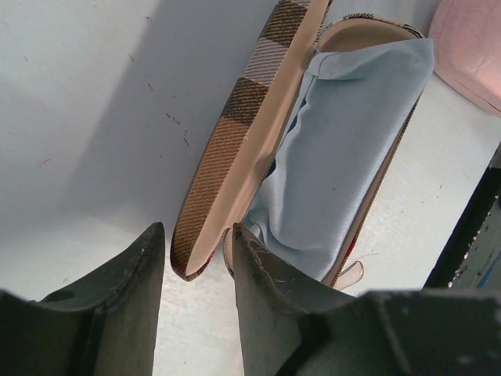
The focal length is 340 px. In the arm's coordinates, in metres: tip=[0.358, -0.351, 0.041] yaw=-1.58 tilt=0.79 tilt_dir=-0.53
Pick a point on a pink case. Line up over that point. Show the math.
Pink case: at (479, 27)
Going straight down, the gripper lands at: (197, 229)
Error right in the picture: about 0.192 m
Error up in the picture: about 0.103 m
Picture right, in the arm's axes = (cos(yaw), sin(yaw)) = (cos(-1.58), sin(-1.58)) = (-0.009, -1.000)
Picture up, in the arm's axes = (-sin(yaw), cos(yaw)) = (1.000, -0.009)
Move = error right * picture right + error up * picture up = 0.192 * (-0.009, -1.000) + 0.103 * (1.000, -0.009) = (0.101, -0.193) m
Target = tip + move = (0.358, -0.351) + (0.101, -0.193) = (0.459, -0.544) m
Length of the move = sqrt(0.101^2 + (-0.193)^2) = 0.218 m
Lined up before the move (within 0.02 m)? 0.218 >= 0.02, so no
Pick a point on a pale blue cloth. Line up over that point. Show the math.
Pale blue cloth: at (364, 84)
Going straight down, the gripper lands at: (197, 229)
Error right in the picture: about 0.099 m
Error up in the picture: about 0.066 m
Picture right, in the arm's axes = (cos(yaw), sin(yaw)) = (cos(-1.58), sin(-1.58)) = (-0.009, -1.000)
Picture up, in the arm's axes = (-sin(yaw), cos(yaw)) = (1.000, -0.009)
Move = error right * picture right + error up * picture up = 0.099 * (-0.009, -1.000) + 0.066 * (1.000, -0.009) = (0.065, -0.100) m
Target = tip + move = (0.358, -0.351) + (0.065, -0.100) = (0.423, -0.451) m
Length of the move = sqrt(0.065^2 + (-0.100)^2) = 0.119 m
Lined up before the move (within 0.02 m)? 0.119 >= 0.02, so no
